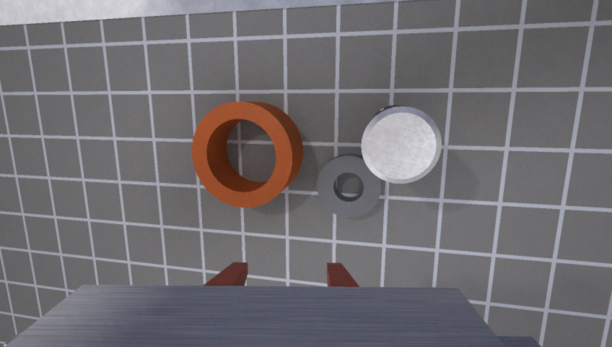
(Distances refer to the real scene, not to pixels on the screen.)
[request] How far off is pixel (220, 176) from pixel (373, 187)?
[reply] 164 millimetres
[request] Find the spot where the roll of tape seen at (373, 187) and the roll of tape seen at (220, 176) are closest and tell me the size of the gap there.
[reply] 25 millimetres
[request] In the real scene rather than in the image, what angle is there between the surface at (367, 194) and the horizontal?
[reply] 1°
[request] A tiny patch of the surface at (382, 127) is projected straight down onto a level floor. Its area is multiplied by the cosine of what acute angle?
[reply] 0°
